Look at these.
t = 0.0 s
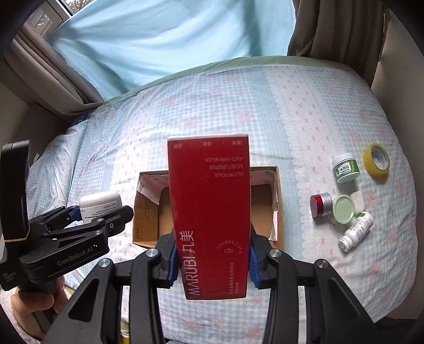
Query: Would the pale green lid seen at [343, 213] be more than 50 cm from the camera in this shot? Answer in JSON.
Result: {"estimate": false}
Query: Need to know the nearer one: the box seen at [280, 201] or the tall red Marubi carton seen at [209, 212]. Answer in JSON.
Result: {"estimate": "tall red Marubi carton"}
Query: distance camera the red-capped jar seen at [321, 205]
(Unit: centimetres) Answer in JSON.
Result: {"estimate_cm": 29.0}
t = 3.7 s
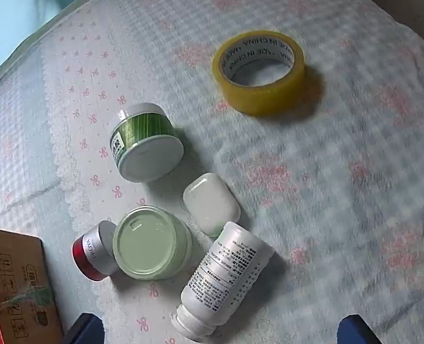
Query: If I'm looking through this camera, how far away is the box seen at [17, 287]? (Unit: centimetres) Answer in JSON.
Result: {"estimate_cm": 25.4}
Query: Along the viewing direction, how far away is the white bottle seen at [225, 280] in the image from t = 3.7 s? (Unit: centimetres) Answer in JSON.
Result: {"estimate_cm": 21.6}
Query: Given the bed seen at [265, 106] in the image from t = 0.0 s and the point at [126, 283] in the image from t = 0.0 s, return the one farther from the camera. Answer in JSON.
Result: {"estimate": "bed seen at [265, 106] in the image from t = 0.0 s"}
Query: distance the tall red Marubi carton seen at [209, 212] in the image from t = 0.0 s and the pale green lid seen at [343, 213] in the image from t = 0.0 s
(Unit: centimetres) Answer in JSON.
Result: {"estimate_cm": 36.1}
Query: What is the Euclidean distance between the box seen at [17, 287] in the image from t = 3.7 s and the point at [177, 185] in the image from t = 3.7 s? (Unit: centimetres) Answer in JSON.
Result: {"estimate_cm": 22.2}
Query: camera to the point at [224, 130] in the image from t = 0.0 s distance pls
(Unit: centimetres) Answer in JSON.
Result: {"estimate_cm": 45.1}
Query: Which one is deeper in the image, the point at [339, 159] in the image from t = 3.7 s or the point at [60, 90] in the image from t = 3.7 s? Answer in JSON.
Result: {"estimate": "point at [60, 90] in the image from t = 3.7 s"}
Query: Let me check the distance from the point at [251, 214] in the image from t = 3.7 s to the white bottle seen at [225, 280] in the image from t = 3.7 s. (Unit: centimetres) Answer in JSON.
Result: {"estimate_cm": 7.5}
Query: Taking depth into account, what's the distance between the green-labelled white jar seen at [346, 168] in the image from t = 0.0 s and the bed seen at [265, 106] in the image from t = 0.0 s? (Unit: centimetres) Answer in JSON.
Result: {"estimate_cm": 29.6}
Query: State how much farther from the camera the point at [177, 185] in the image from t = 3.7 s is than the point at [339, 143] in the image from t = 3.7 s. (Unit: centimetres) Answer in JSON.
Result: {"estimate_cm": 4.0}
